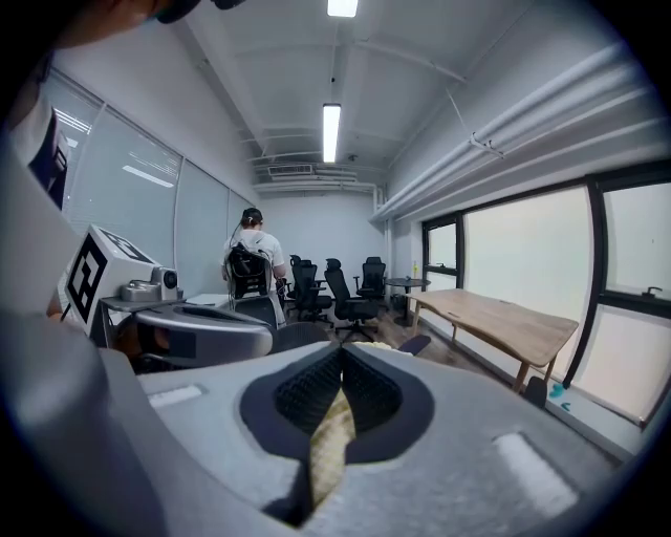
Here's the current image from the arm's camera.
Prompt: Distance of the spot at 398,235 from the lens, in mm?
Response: 3584 mm.

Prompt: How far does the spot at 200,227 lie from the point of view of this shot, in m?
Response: 1.850 m.

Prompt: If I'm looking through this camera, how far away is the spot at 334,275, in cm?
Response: 243.4 cm.

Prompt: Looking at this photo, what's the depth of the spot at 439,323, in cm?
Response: 246.5 cm.

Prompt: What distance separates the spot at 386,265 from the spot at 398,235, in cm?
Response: 80.2 cm.

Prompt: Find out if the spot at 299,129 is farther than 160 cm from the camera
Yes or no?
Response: Yes.

